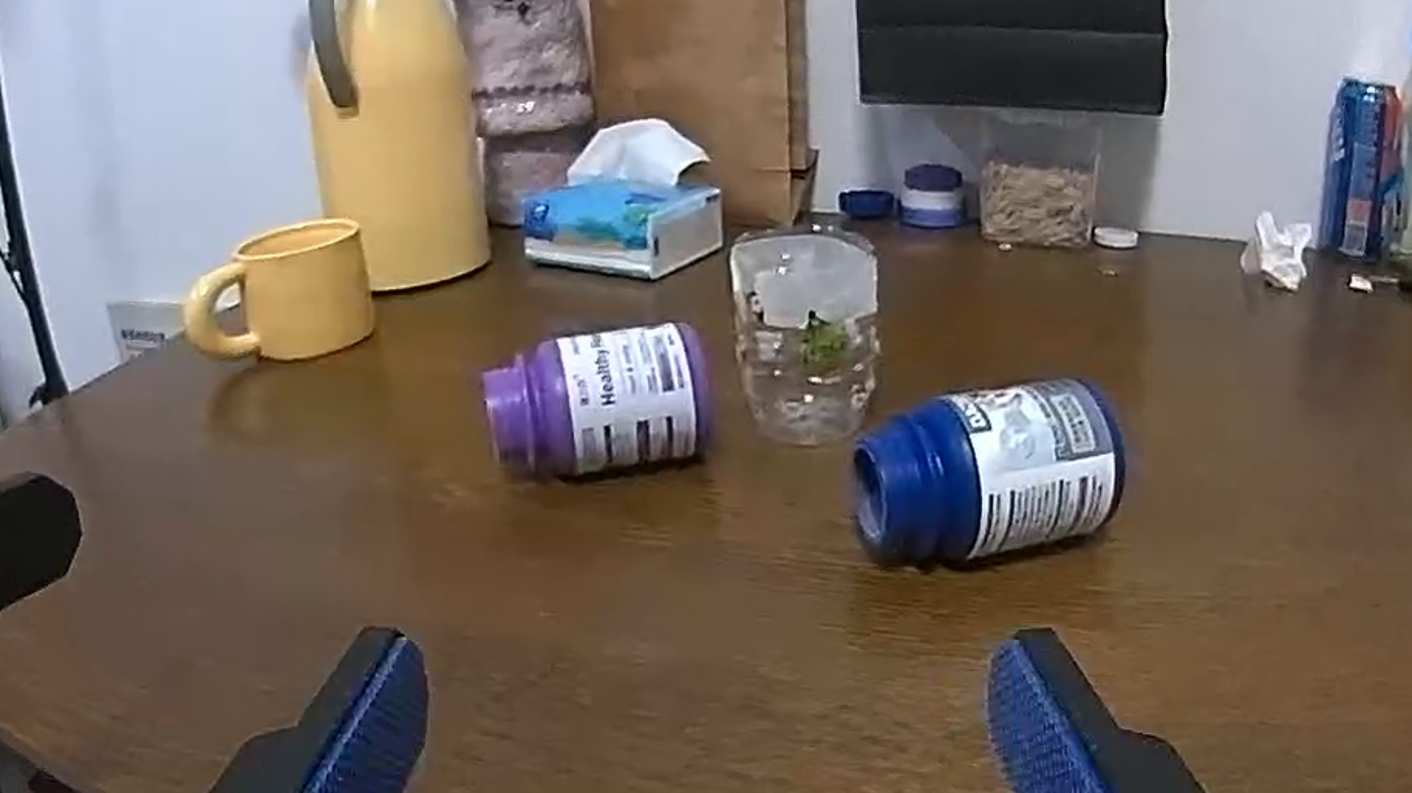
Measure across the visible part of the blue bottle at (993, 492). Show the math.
Real size ≈ 6.1 cm
Edges: (973, 391), (1005, 552)
Size in the image = √((1005 − 973)² + (552 − 391)²) = 164 px
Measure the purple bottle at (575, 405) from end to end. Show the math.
Real size ≈ 9.8 cm
Edges: (488, 417), (708, 387)
Size in the image = √((708 − 488)² + (417 − 387)²) = 222 px
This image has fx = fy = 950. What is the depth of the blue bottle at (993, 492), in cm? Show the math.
Distance from the camera = focal length × real size / size in the image = 950 × 6.1 / 164 = 35.3 cm
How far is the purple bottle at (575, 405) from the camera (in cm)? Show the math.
Distance from the camera = focal length × real size / size in the image = 950 × 9.8 / 222 = 41.9 cm
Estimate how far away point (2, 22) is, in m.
1.22
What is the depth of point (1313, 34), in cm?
69.3
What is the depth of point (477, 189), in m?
0.76
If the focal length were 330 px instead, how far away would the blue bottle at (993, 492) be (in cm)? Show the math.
Distance from the camera = focal length × real size / size in the image = 330 × 6.1 / 164 = 12.3 cm
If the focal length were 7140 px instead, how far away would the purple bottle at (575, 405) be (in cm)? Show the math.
Distance from the camera = focal length × real size / size in the image = 7140 × 9.8 / 222 = 315.2 cm
